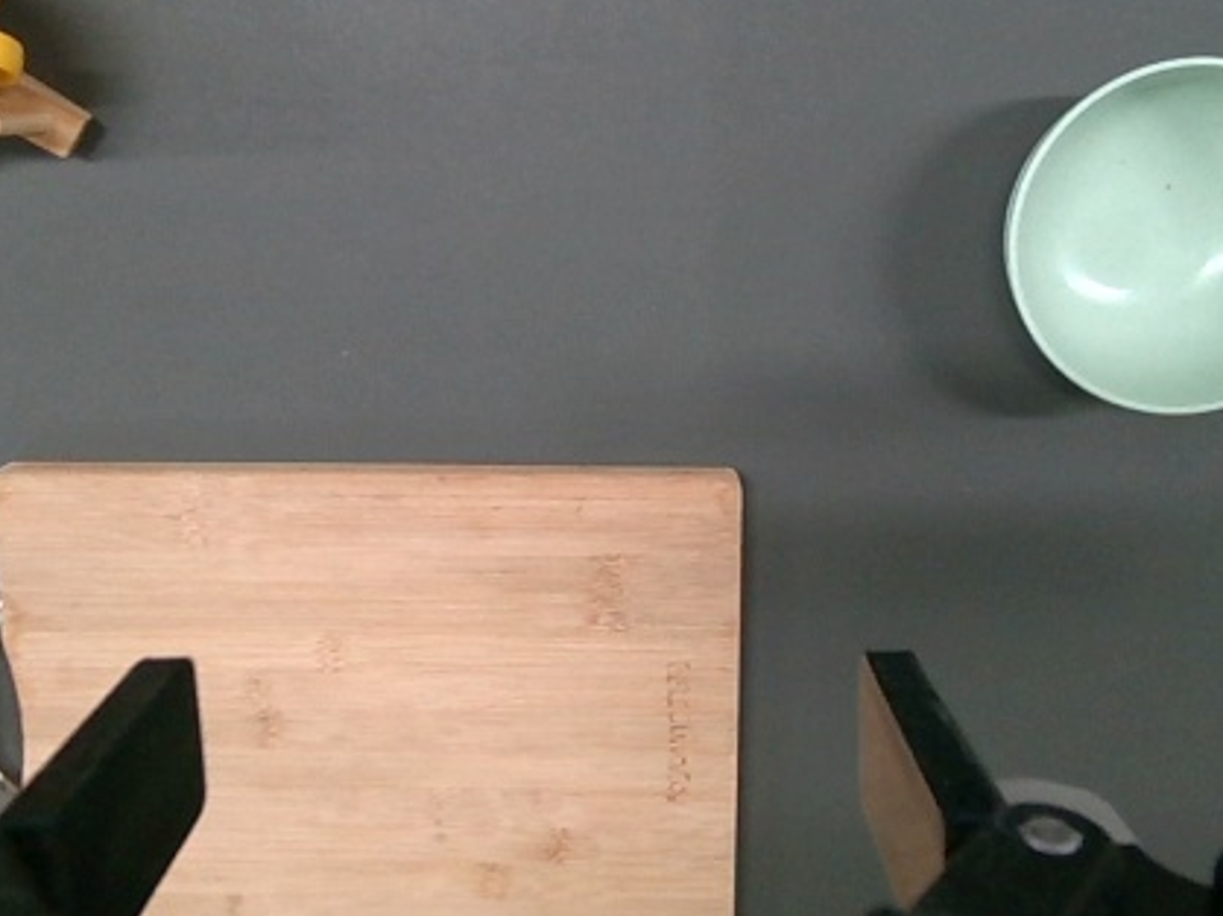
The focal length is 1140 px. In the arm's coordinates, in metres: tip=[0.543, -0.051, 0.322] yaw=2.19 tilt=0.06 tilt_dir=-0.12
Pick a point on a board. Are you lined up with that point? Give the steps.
Board: at (364, 715)
Where the gripper would land: (613, 342)
Gap right in the image: about -0.115 m
Gap up in the image: about -0.166 m
Image right, in the arm's axes = (cos(yaw), sin(yaw)) = (cos(2.19), sin(2.19)) = (-0.580, 0.814)
Image up, in the arm's axes = (-sin(yaw), cos(yaw)) = (-0.814, -0.580)
Move = gap right * image right + gap up * image up = -0.115 * (-0.580, 0.814) + (-0.166) * (-0.814, -0.580) = (0.202, 0.003) m
Target = tip + move = (0.543, -0.051) + (0.202, 0.003) = (0.745, -0.048) m
Distance to move = sqrt(0.202^2 + 0.003^2) = 0.202 m
Lined up (within 0.02 m)? 0.202 >= 0.02, so no
